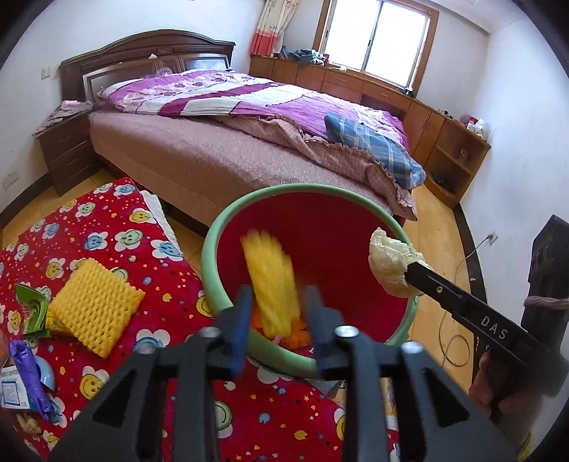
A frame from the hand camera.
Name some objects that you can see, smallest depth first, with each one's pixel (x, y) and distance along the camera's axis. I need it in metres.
- green plastic bucket: [326, 231]; 0.334 m
- blue plaid cloth: [406, 172]; 0.497 m
- wooden bed: [199, 166]; 0.646 m
- purple floral blanket: [195, 92]; 1.111 m

